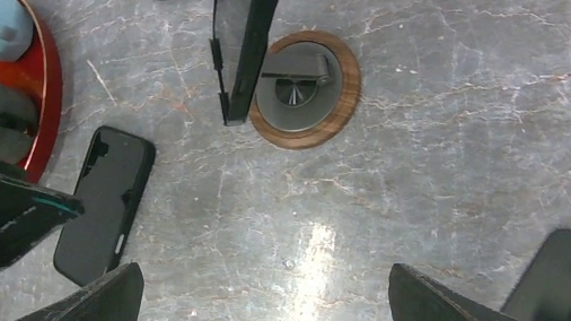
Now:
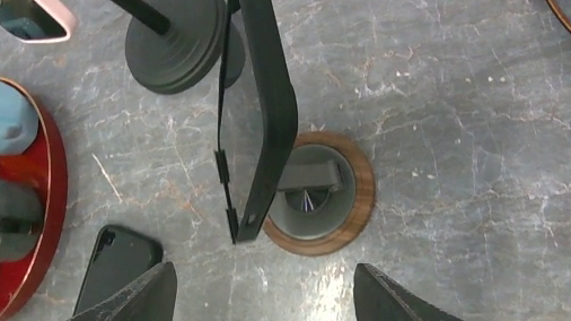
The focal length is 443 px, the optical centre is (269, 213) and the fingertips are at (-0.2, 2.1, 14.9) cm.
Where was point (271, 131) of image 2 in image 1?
out of view
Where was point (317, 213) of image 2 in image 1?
[305, 106]
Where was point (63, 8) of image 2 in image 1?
out of view
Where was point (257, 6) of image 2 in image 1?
out of view
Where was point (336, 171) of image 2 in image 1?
[325, 63]
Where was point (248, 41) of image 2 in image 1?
out of view
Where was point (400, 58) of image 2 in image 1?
out of view
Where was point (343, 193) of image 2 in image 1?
[330, 87]
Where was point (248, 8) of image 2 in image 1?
out of view
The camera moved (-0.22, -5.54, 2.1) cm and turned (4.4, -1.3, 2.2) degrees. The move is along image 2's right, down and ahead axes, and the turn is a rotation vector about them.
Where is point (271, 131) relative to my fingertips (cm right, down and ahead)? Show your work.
Match in image 1: out of view, so can't triangulate
Depth by eye ~ 15.3 cm
Right of the camera = (x - centre x) * depth / focal length = (271 - 269) * 15.3 / 443 = 0.1 cm
Down from the camera = (y - centre y) * depth / focal length = (131 - 213) * 15.3 / 443 = -2.8 cm
Offset = (right, down, depth) - fingertips = (0.1, -2.8, 15.3) - (-0.2, 2.1, 14.9) = (0.3, -4.9, 0.4) cm
Between the fingers? no
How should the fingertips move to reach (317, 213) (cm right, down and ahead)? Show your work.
Match in image 1: (305, 106)
Lens distortion: small
Without the rotation = (305, 106) rotated by (-4.4, 1.3, -2.2) degrees = (311, 140)
Shift in y = 140 - 213 = -73 px
Pixels from centre = 140 - 213 = -73 px
Depth = (focal length * move down - pixels from centre * move ahead) / shift = (443 * (-5.54) - (-73) * 2.1) / (-73) = (-2454.22 - (-153.3)) / (-73) = -2300.92 / (-73) = 31.5 cm
Right of the camera = (x - centre x) * depth / focal length = (317 - 269) * 31.5 / 443 = 3.4 cm
Down from the camera = (y - centre y) * depth / focal length = (213 - 213) * 31.5 / 443 = 0.0 cm
Offset = (right, down, depth) - fingertips = (3.4, 0.0, 31.5) - (-0.2, 2.1, 14.9) = (3.6, -2.1, 16.6) cm
Between the fingers? no
